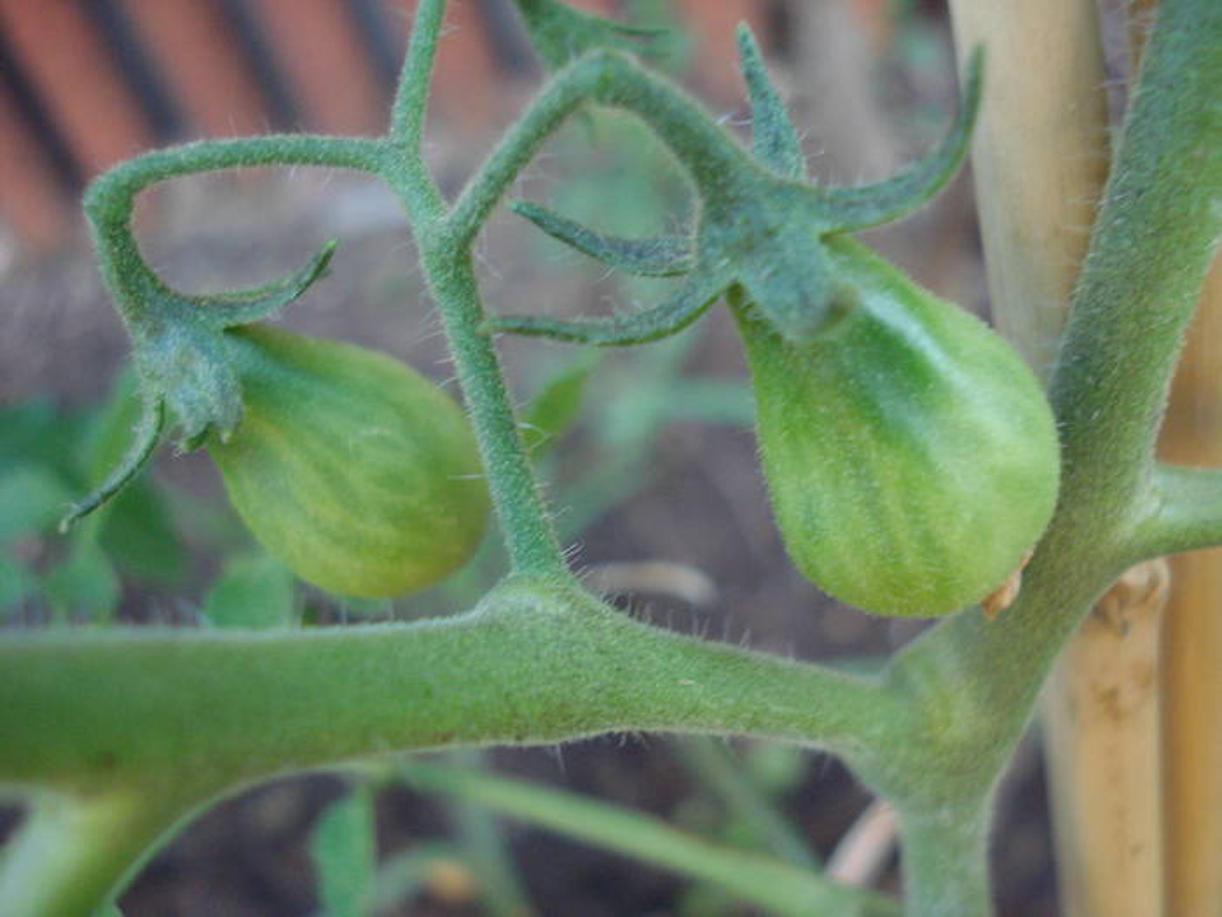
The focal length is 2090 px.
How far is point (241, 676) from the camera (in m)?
0.13
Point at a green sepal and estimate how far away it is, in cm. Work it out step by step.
Location: (620, 324)
Endpoints: (486, 329), (716, 297)
Size in the image = √((716 - 486)² + (329 - 297)²) = 232 px
Real size ≈ 1.6 cm
Distance = focal length × real size / size in the image = 2090 × 1.6 / 232 = 14.4 cm
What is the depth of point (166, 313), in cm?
16.3
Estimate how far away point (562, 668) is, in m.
0.14
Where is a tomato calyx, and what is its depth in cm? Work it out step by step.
Location: (751, 229)
Endpoints: (489, 330), (971, 131)
Size in the image = √((971 - 489)² + (330 - 131)²) = 521 px
Real size ≈ 3.5 cm
Distance = focal length × real size / size in the image = 2090 × 3.5 / 521 = 14.0 cm
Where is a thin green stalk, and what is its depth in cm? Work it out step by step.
Location: (491, 414)
Endpoints: (425, 233), (543, 572)
Size in the image = √((543 - 425)² + (572 - 233)²) = 359 px
Real size ≈ 2.6 cm
Distance = focal length × real size / size in the image = 2090 × 2.6 / 359 = 15.1 cm
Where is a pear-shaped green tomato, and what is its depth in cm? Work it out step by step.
Location: (901, 444)
Endpoints: (828, 241), (967, 605)
Size in the image = √((967 - 828)² + (605 - 241)²) = 390 px
Real size ≈ 2.8 cm
Distance = focal length × real size / size in the image = 2090 × 2.8 / 390 = 15.0 cm
